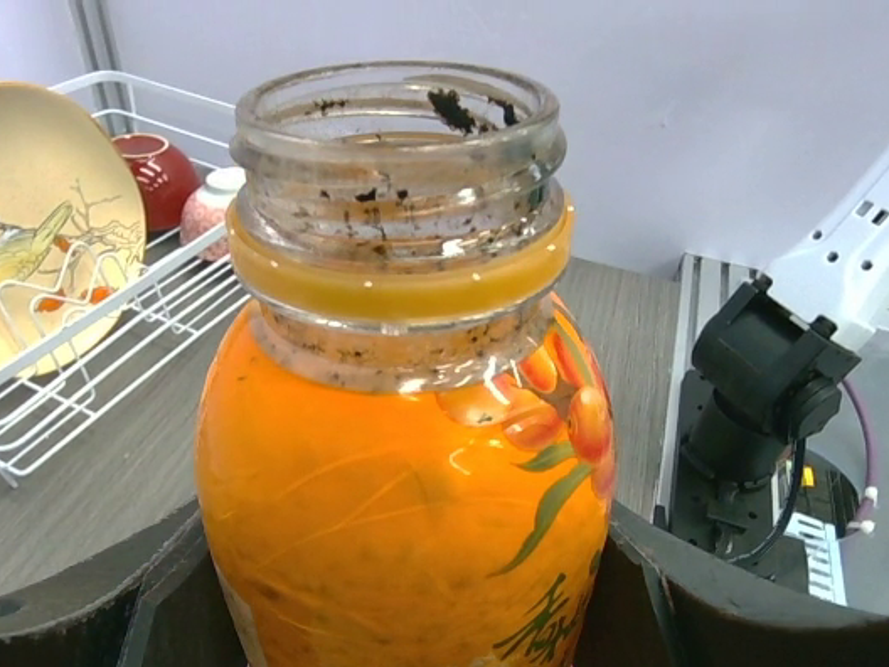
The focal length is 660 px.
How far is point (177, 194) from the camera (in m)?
0.646
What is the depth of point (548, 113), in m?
0.068
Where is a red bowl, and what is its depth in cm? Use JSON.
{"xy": [162, 174], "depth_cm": 63.3}
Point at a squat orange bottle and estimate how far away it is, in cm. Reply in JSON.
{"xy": [399, 556], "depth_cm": 7.7}
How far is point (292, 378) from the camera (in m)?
0.077
